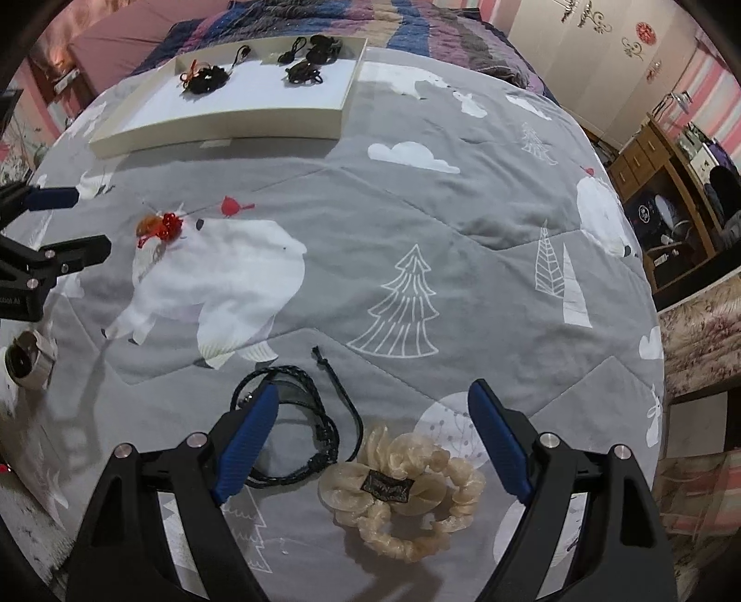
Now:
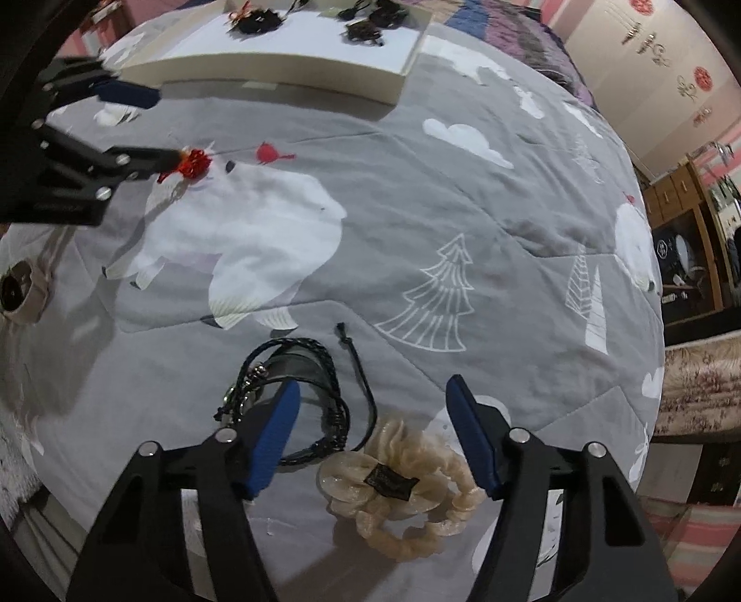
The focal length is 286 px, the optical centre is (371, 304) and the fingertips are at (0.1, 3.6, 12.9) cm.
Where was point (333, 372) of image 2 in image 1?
[315, 392]
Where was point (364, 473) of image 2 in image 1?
[360, 481]
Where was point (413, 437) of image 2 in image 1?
[400, 441]
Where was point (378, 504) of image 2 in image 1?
[378, 509]
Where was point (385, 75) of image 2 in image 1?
[324, 113]
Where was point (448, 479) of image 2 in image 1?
[441, 475]
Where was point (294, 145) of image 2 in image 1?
[253, 194]
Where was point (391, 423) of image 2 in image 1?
[376, 431]
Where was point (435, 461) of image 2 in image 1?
[424, 460]
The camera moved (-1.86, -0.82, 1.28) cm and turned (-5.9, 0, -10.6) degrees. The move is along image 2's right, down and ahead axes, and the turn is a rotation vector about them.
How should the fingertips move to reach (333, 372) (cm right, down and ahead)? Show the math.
Same point in image 1: (315, 392)
Lens distortion: too large to triangulate
Estimated depth ≈ 14.1 cm
Right of the camera = (x − centre x) × depth / focal length = (333 − 371) × 14.1 / 286 = -1.9 cm
Down from the camera = (y − centre y) × depth / focal length = (372 − 304) × 14.1 / 286 = 3.4 cm
Offset = (right, down, depth) − fingertips = (-1.9, 3.4, 14.1) − (0.1, 3.6, 12.9) = (-2.0, -0.2, 1.2) cm
Between the fingers? maybe
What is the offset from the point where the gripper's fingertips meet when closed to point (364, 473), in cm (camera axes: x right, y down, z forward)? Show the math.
Same point in image 1: (360, 481)
Lens distortion: too large to triangulate
Estimated depth ≈ 12.6 cm
Right of the camera ≈ -0.3 cm
Down from the camera ≈ 8.5 cm
Offset = (right, down, depth) − fingertips = (-0.3, 8.5, 12.6) − (0.1, 3.6, 12.9) = (-0.4, 4.9, -0.3) cm
Between the fingers? no
